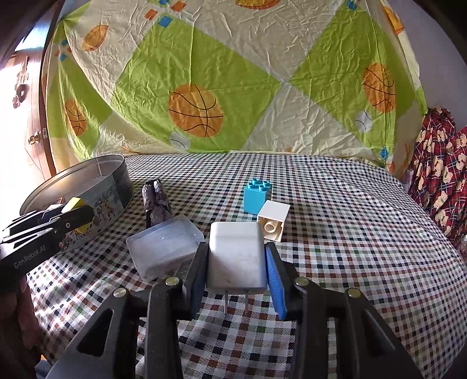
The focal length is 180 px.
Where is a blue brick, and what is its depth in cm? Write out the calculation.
Position in the image: (258, 191)
Edges: (243, 194), (270, 199)
Apparent size = √((270 − 243)² + (199 − 194)²) = 27 px
Actual size ≈ 3.7 cm
Depth = focal length × actual size ÷ apparent size = 180 × 3.7 ÷ 27 = 24.7 cm
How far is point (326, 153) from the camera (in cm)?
46.2
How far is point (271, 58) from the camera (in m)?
0.346
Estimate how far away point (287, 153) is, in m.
0.493
